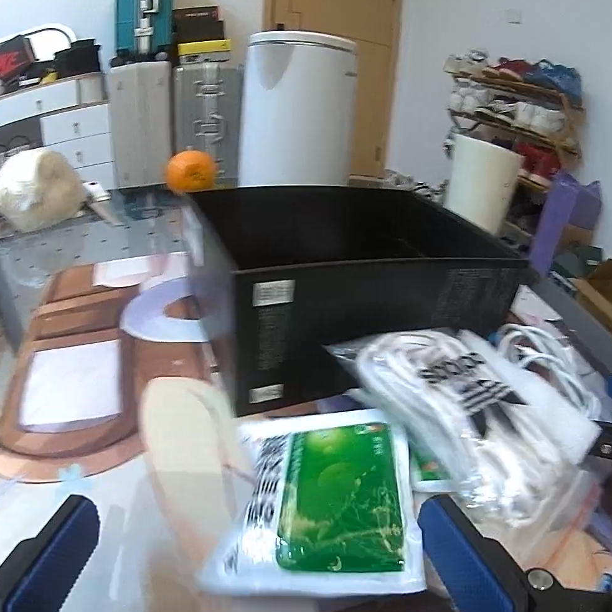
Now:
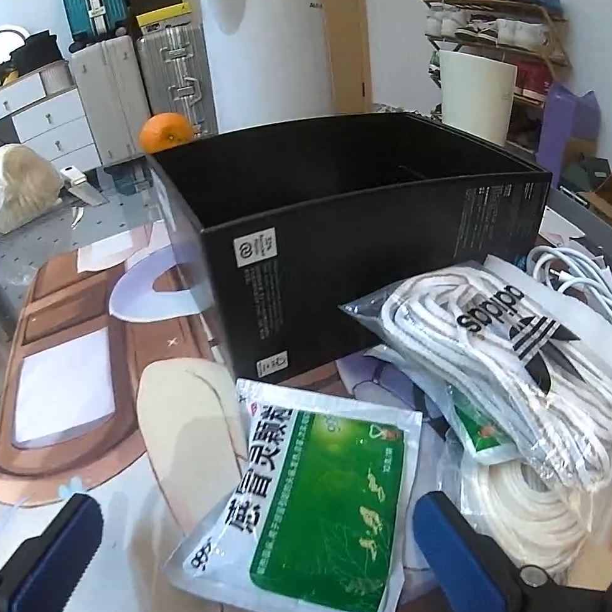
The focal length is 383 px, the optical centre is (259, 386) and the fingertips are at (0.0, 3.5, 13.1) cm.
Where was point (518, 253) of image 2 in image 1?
[490, 328]
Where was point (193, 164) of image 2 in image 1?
[230, 210]
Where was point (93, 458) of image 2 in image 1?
[94, 450]
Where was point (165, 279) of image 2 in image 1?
[176, 306]
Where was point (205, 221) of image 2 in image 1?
[240, 264]
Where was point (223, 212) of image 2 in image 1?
[250, 257]
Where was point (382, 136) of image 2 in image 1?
[390, 211]
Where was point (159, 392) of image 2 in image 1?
[160, 404]
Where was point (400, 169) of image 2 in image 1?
[401, 242]
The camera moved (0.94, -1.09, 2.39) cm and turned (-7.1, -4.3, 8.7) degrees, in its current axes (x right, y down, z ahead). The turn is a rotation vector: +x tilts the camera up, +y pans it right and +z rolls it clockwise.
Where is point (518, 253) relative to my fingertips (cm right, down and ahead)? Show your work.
Match in image 1: (490, 328)
Lens distortion: too large to triangulate
Depth by eye ≈ 14.9 cm
Right of the camera ≈ 12.8 cm
Down from the camera ≈ -6.6 cm
Offset = (right, down, depth) − fingertips = (12.8, -6.6, 14.9) − (0.0, 3.5, 13.1) = (12.8, -10.1, 1.8) cm
Between the fingers? no
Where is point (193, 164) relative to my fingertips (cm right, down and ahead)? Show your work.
Match in image 1: (230, 210)
Lens distortion: too large to triangulate
Depth by eye ≈ 17.3 cm
Right of the camera ≈ -3.5 cm
Down from the camera ≈ -11.6 cm
Offset = (right, down, depth) − fingertips = (-3.5, -11.6, 17.3) − (0.0, 3.5, 13.1) = (-3.5, -15.1, 4.2) cm
Between the fingers? no
